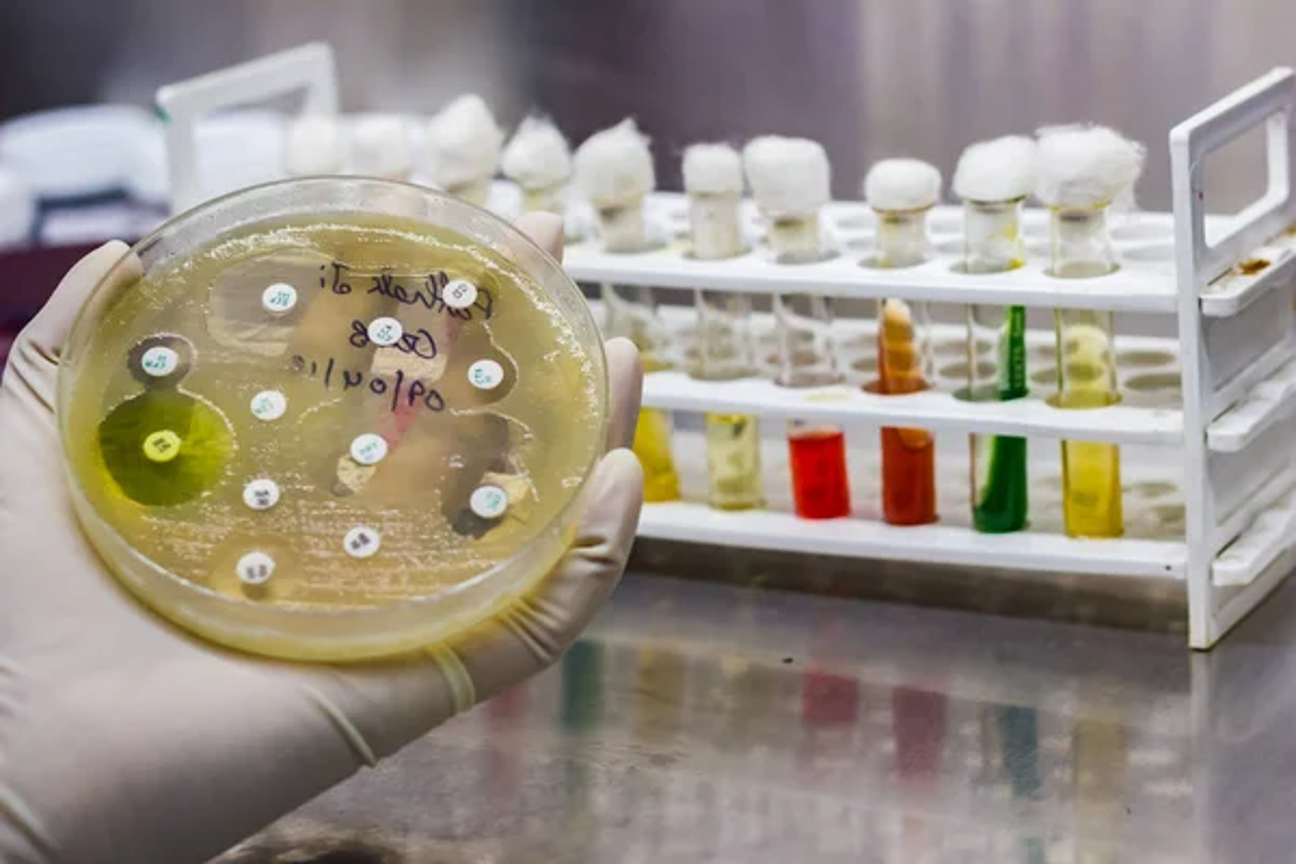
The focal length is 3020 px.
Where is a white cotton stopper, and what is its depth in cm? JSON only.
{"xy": [1085, 167], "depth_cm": 99.8}
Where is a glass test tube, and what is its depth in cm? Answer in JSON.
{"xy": [999, 372], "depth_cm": 105.7}
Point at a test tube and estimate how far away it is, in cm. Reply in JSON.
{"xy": [1085, 329], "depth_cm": 103.7}
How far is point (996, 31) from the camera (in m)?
1.177
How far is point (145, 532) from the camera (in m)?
0.822
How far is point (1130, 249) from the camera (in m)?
1.060
